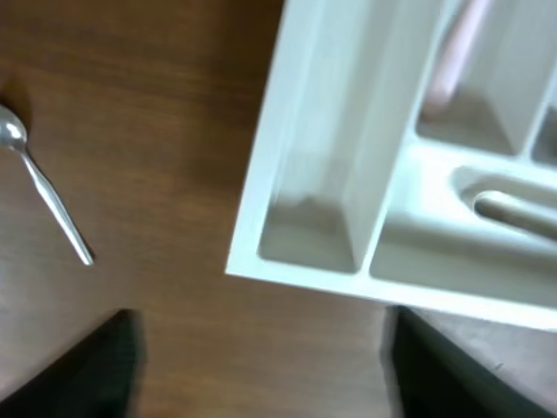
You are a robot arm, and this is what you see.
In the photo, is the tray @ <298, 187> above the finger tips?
Yes.
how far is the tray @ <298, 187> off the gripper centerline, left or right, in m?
About 0.024 m right.
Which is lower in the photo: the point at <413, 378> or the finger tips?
In the photo, the point at <413, 378> appears lower than the finger tips.
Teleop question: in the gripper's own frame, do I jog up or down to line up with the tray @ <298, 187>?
It's down in the gripper's frame.
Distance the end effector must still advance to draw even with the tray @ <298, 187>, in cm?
22.4 cm along the approach axis.
